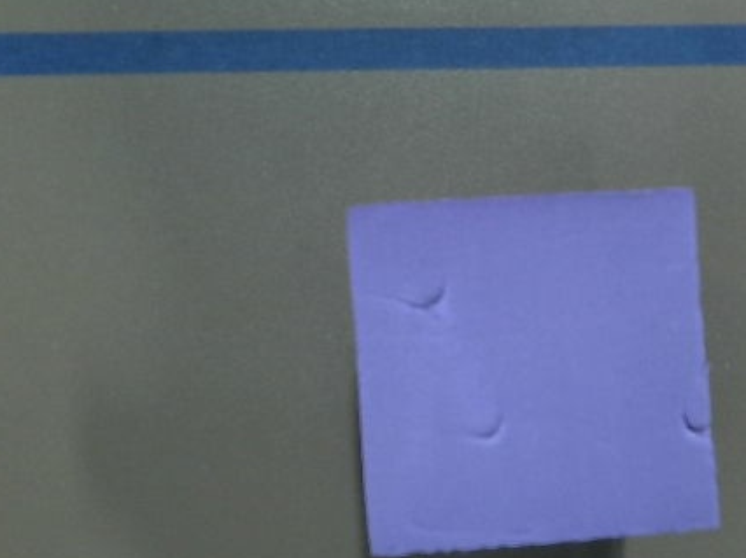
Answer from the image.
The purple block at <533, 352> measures 5.8 cm across.
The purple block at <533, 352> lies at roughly 13.5 cm from the camera.
